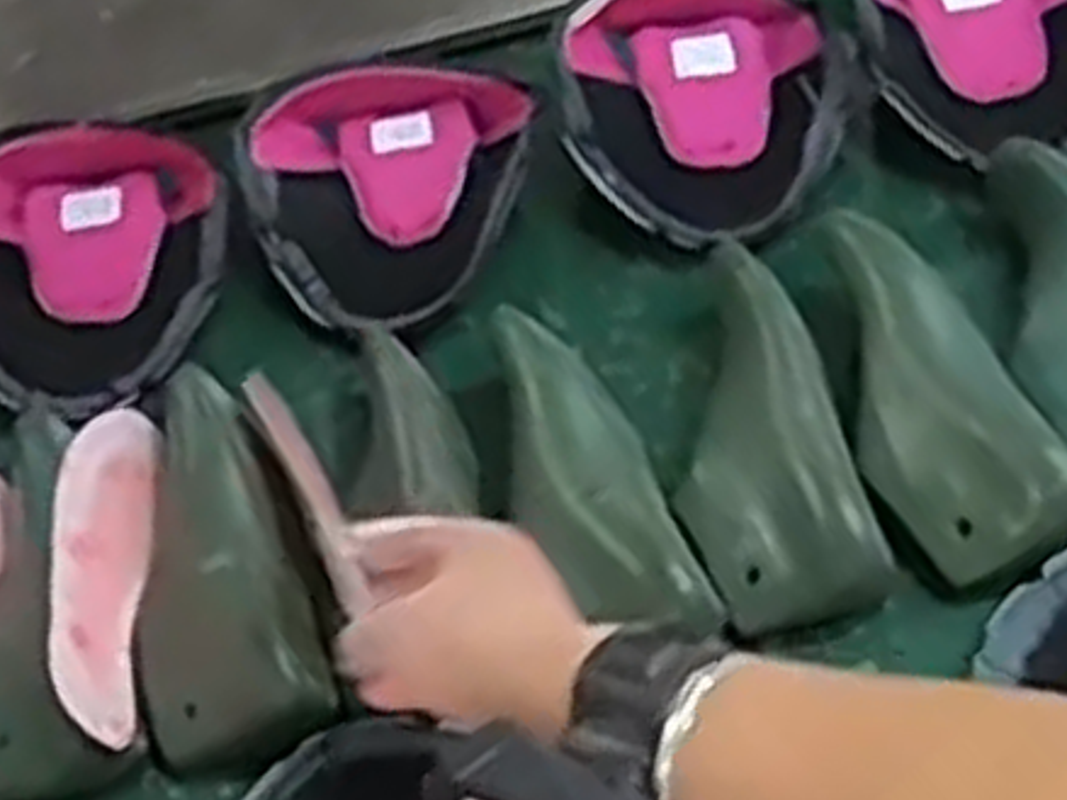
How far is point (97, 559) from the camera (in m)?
0.806
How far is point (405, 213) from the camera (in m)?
0.942
